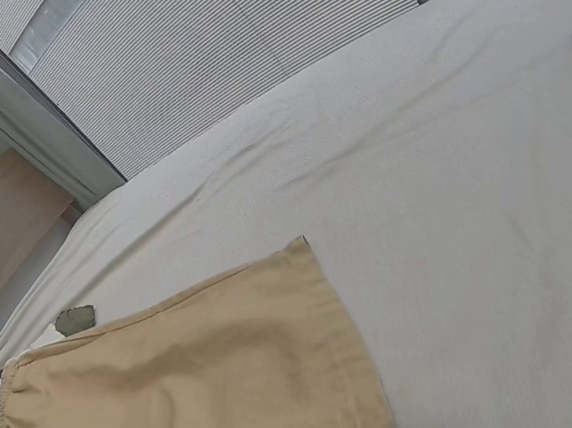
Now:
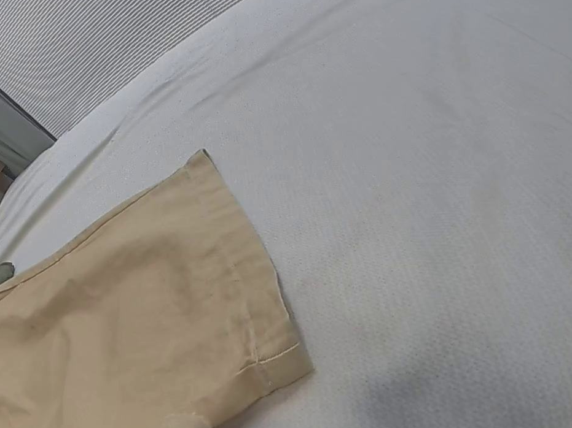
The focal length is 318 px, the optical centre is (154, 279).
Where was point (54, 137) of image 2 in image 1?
[125, 177]
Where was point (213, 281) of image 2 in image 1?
[321, 373]
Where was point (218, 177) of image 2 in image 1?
[318, 268]
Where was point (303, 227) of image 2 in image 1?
[400, 336]
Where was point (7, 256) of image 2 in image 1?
[84, 297]
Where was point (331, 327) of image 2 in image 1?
[419, 425]
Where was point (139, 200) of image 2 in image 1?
[237, 273]
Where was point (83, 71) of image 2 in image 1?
[157, 116]
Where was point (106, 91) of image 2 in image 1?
[178, 137]
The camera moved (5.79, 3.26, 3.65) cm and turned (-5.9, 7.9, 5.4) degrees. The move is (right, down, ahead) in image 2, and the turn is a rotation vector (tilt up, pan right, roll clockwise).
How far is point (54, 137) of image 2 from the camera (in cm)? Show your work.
In image 1: (125, 177)
Lens distortion: too large to triangulate
Depth by eye ≈ 128.5 cm
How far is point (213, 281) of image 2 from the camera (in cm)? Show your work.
In image 1: (321, 373)
Lens distortion: too large to triangulate
Depth by eye ≈ 18.6 cm
